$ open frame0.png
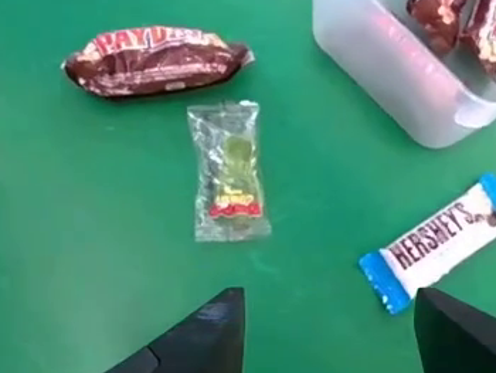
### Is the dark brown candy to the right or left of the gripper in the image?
left

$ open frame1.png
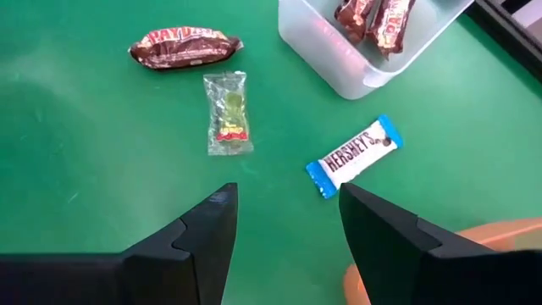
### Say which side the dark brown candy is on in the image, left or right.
left

